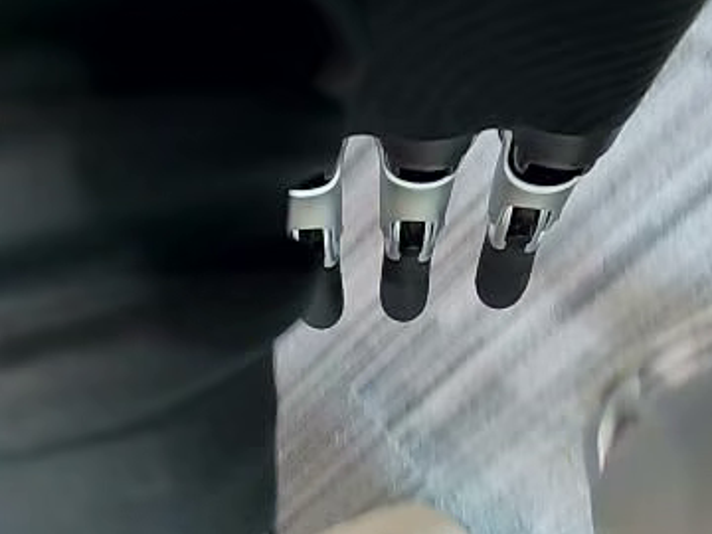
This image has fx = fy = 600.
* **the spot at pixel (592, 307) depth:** 517 mm
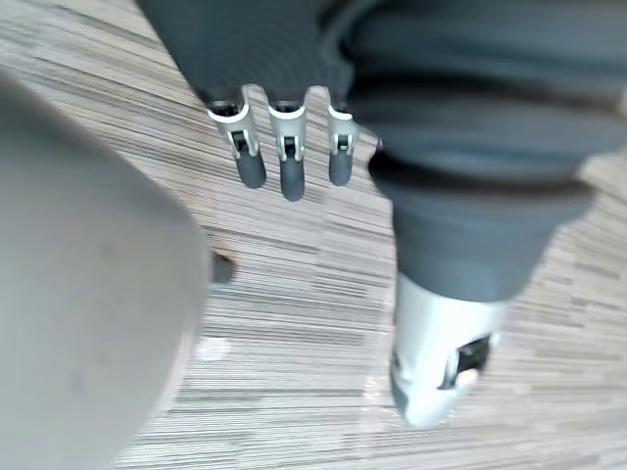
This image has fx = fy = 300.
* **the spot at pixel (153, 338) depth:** 123 mm
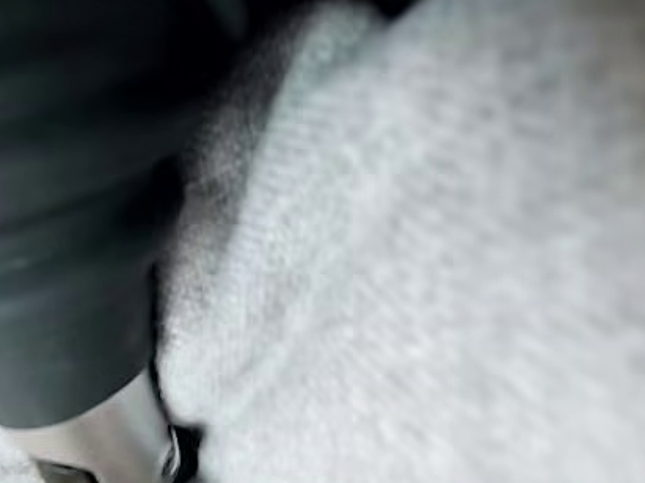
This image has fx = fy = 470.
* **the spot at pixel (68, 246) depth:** 51 mm
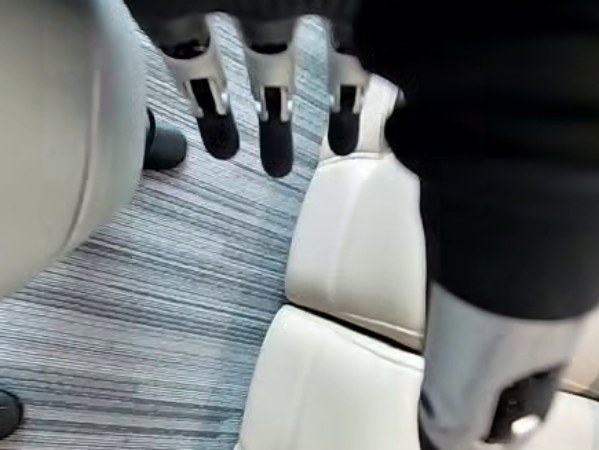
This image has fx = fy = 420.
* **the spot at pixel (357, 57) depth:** 68 mm
